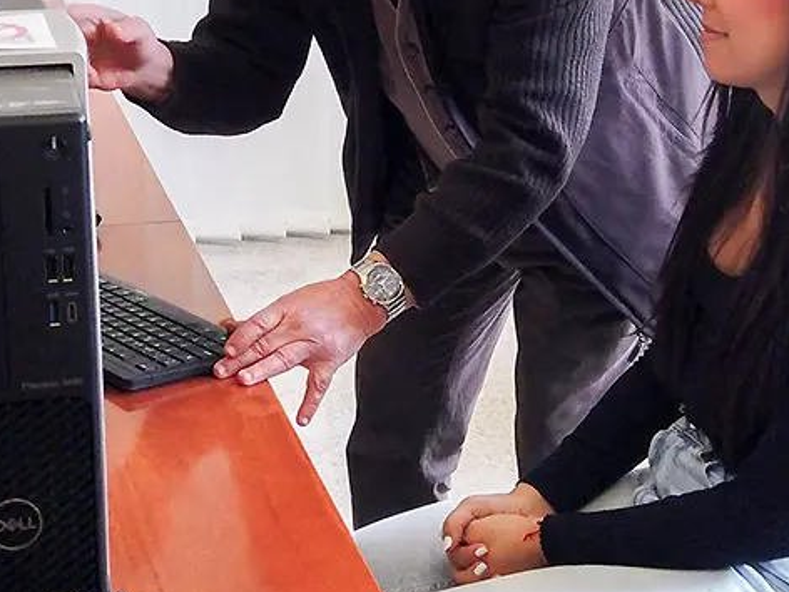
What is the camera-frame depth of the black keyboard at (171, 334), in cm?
149.9
